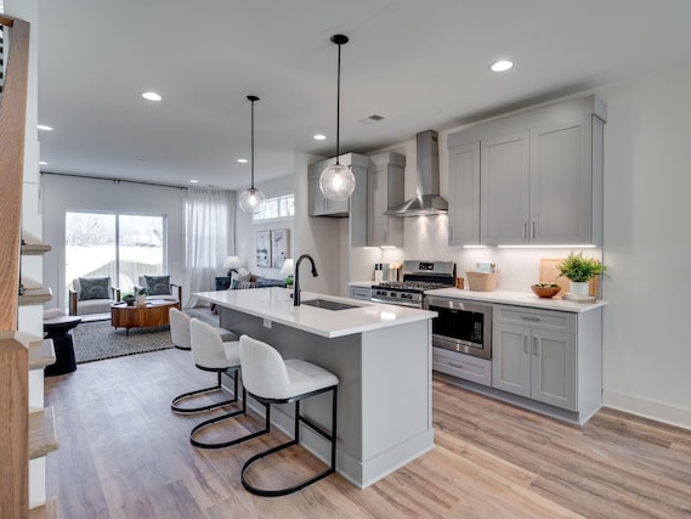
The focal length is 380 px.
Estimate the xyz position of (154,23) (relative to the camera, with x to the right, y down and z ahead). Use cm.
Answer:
(-120, -149, 245)

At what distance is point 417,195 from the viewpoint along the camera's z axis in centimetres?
469

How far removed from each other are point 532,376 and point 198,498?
8.56 feet

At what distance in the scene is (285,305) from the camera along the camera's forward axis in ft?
9.70

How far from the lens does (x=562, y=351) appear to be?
2.98 metres

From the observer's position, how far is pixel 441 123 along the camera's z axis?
4.26 meters

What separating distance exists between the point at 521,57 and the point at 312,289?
155 inches

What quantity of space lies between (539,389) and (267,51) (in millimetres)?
3375

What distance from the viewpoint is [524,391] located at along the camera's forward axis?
10.6 ft

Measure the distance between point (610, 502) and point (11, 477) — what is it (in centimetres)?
261

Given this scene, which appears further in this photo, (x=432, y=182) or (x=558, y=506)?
(x=432, y=182)

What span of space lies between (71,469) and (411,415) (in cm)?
216

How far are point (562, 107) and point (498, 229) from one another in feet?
3.84

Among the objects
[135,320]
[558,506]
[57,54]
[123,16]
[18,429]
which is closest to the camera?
[18,429]

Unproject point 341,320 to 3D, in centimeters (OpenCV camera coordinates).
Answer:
(-2, 37, 233)

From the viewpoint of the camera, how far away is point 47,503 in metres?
1.71

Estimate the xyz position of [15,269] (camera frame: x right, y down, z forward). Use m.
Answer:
(-0.64, 0.02, 0.76)

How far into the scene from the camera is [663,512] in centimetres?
196

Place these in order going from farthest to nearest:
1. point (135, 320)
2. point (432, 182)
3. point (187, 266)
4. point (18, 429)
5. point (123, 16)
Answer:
point (187, 266), point (135, 320), point (432, 182), point (123, 16), point (18, 429)

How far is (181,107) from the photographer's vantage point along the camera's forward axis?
12.8 ft

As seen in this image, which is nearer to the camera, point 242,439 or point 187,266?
point 242,439

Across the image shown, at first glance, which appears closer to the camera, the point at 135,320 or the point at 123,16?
the point at 123,16

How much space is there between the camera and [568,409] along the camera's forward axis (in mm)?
2946
